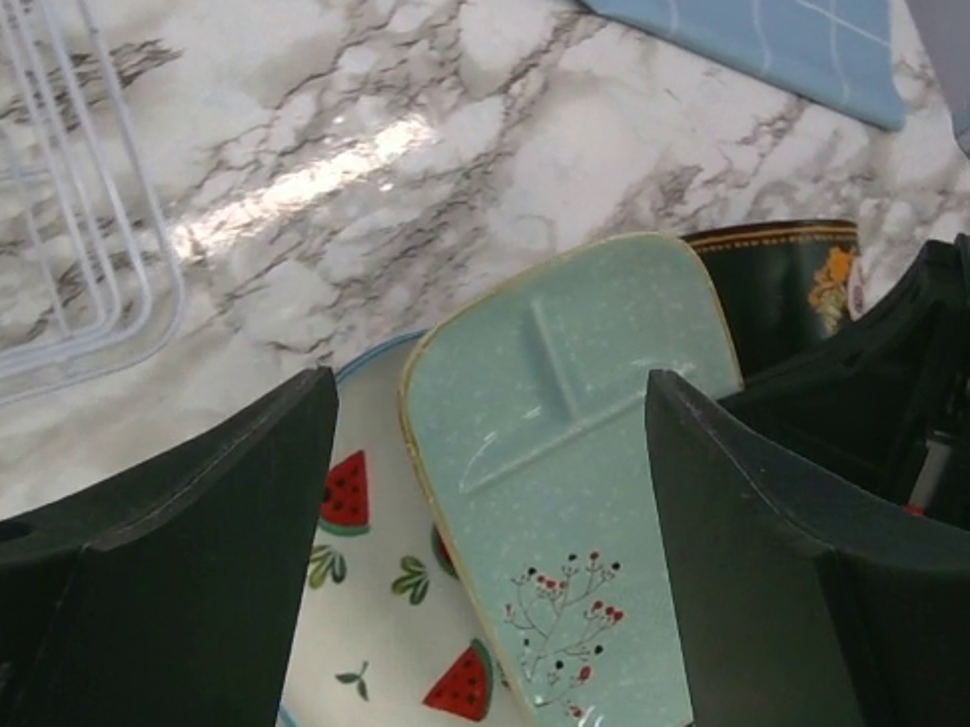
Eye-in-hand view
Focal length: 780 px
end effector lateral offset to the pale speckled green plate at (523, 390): right by 0.7 cm
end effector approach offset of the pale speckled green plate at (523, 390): 8.3 cm
